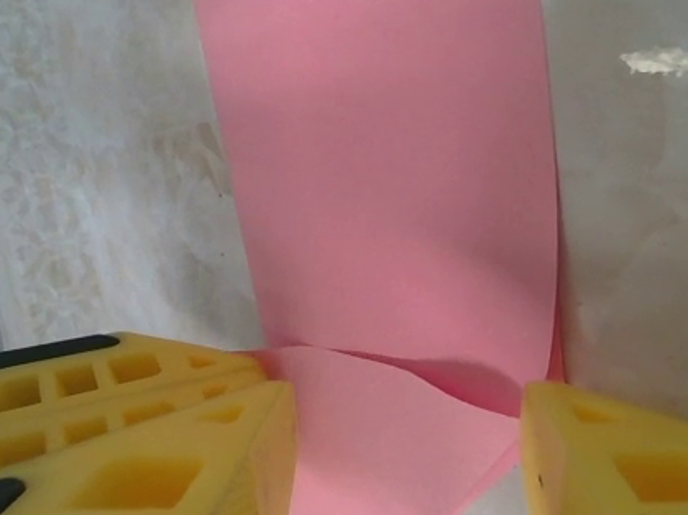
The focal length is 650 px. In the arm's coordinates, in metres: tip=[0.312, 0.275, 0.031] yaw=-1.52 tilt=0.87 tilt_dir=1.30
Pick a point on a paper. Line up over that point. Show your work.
Paper: pixel (389, 127)
Spot straight below the gripper: (504, 362)
Offset right in the picture ≈ -0.027 m
Offset up in the picture ≈ 0.036 m
Picture right, in the arm's axes = (cos(yaw), sin(yaw)) = (cos(-1.52), sin(-1.52)) = (0.051, -0.999)
Picture up, in the arm's axes = (-sin(yaw), cos(yaw)) = (0.999, 0.051)
Move = offset right × picture right + offset up × picture up = -0.027 × (0.051, -0.999) + 0.036 × (0.999, 0.051) = (0.035, 0.029) m
Target = tip + move = (0.312, 0.275) + (0.035, 0.029) = (0.347, 0.304) m
Length of the move = √(0.035² + 0.029²) = 0.045 m
Already lined up (within 0.02 m)? 0.045 ≥ 0.02, so no
